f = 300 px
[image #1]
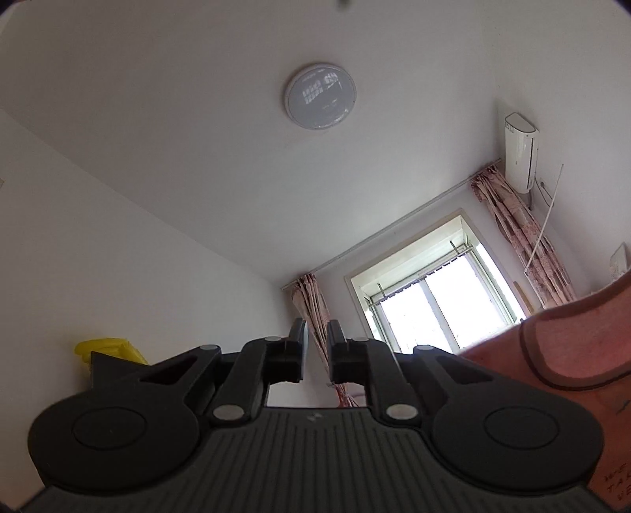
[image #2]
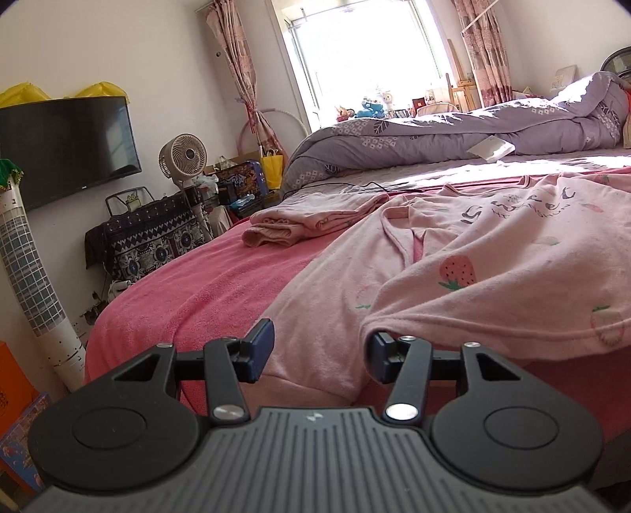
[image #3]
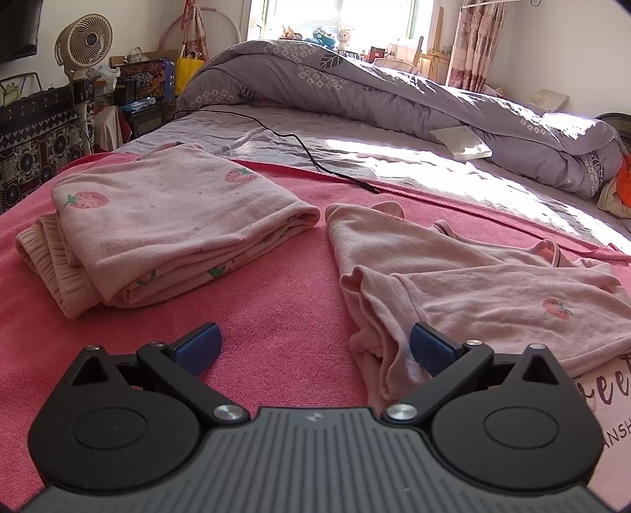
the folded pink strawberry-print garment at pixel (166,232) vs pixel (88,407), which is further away The folded pink strawberry-print garment at pixel (166,232).
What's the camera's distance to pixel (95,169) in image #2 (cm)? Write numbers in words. One hundred seventeen centimetres.
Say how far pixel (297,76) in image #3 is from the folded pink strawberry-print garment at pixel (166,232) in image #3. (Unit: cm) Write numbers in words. Eighty centimetres.
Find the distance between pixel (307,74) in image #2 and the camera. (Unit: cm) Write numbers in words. Three hundred centimetres.
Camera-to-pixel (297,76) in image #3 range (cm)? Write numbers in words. Seventy-seven centimetres.
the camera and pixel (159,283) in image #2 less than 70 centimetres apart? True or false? True.
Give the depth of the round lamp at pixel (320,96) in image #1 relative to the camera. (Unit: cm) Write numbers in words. One hundred seventy-one centimetres.
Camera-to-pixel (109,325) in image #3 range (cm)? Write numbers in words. Thirteen centimetres.
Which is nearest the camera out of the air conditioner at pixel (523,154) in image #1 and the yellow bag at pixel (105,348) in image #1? The yellow bag.
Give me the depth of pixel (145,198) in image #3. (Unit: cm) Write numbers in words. Nineteen centimetres.
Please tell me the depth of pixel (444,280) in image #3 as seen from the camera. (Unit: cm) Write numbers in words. Nineteen centimetres.
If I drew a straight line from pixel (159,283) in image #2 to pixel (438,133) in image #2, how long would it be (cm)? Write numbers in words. One hundred nine centimetres.
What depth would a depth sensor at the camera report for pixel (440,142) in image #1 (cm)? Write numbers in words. Two hundred thirty-four centimetres.
